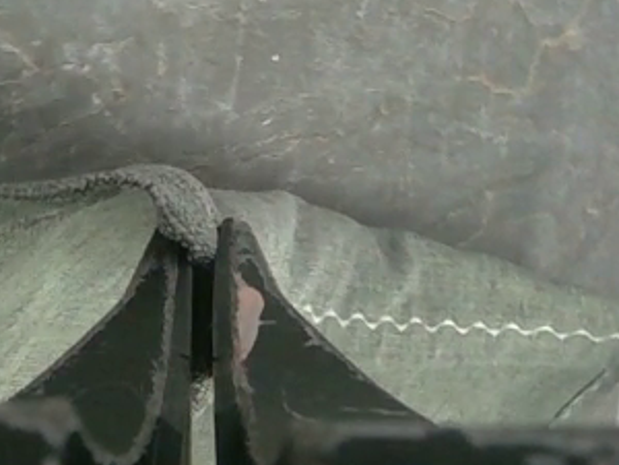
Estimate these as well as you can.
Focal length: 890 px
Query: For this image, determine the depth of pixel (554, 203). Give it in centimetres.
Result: about 62.3 cm
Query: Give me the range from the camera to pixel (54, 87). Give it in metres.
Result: about 0.286 m
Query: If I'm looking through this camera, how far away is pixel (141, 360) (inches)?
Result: about 3.5 in
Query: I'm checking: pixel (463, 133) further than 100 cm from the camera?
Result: nope
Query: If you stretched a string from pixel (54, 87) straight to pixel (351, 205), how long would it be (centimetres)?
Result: about 18.4 cm
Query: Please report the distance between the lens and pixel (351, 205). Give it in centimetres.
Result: about 43.4 cm
